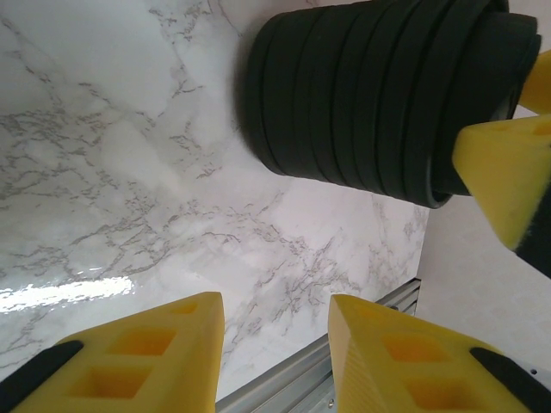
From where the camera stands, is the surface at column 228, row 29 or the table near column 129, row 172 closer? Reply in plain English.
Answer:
The table near column 129, row 172 is nearer the lens.
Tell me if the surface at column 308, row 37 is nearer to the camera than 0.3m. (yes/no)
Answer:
Yes.
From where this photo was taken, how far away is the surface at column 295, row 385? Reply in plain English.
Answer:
About 0.295m.
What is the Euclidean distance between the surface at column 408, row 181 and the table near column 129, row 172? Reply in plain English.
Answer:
Straight line: 0.109m.
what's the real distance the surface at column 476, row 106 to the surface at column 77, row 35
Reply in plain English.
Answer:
It's about 0.133m.
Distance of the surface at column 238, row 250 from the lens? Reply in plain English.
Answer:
It's roughly 0.195m from the lens.
